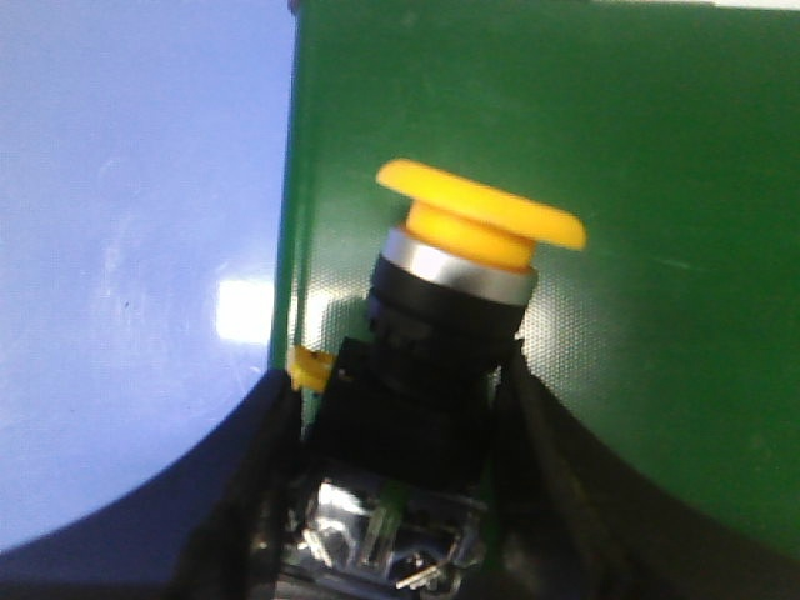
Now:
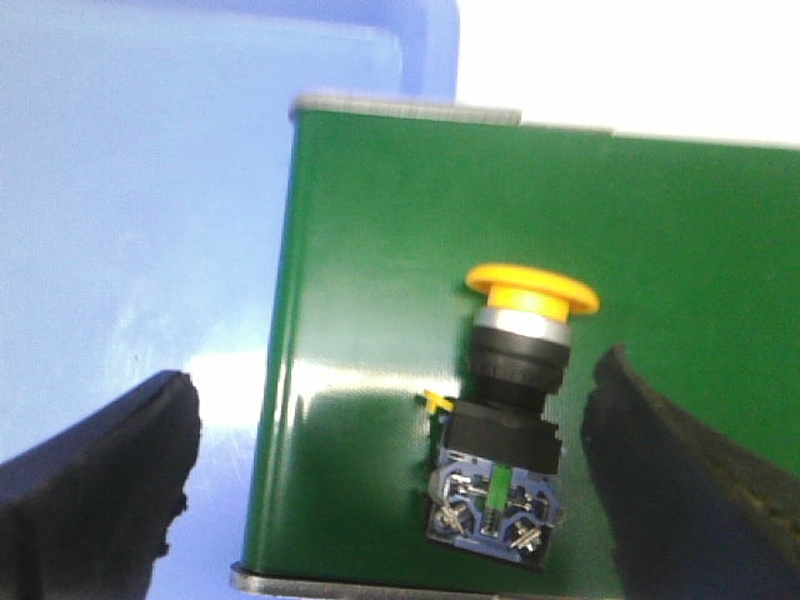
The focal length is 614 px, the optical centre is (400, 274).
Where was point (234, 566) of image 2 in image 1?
hidden
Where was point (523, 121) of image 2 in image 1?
out of view
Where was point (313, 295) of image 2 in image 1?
[325, 229]
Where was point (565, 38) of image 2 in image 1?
out of view
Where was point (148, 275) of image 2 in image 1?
[135, 209]
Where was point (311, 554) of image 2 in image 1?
hidden
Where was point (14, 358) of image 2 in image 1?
out of view
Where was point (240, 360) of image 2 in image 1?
[247, 306]
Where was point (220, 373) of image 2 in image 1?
[225, 320]
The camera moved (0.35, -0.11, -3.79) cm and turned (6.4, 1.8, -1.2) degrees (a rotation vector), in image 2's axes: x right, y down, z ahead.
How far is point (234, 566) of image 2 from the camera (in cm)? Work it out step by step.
Match in image 1: hidden, so can't triangulate
Depth by eye ≈ 18.5 cm
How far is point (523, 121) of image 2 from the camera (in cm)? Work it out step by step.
Match in image 1: out of view, so can't triangulate
Depth by eye ≈ 20.3 cm
